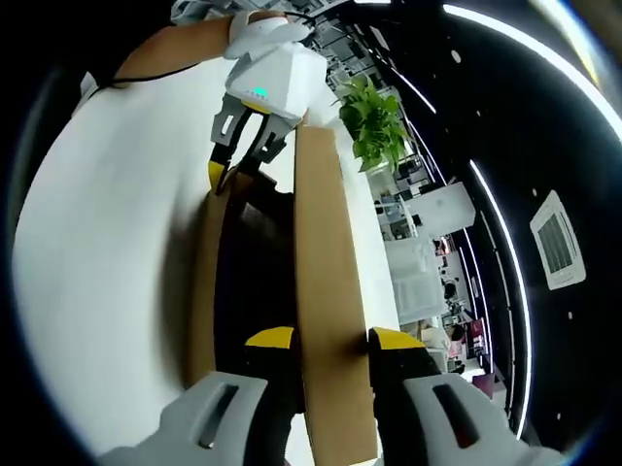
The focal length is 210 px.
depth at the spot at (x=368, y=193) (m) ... 1.14
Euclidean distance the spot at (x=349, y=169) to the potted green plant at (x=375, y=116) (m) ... 0.39
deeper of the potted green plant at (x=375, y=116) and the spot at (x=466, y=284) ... spot at (x=466, y=284)
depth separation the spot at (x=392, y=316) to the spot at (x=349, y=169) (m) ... 0.15
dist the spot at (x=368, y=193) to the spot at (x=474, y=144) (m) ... 3.63
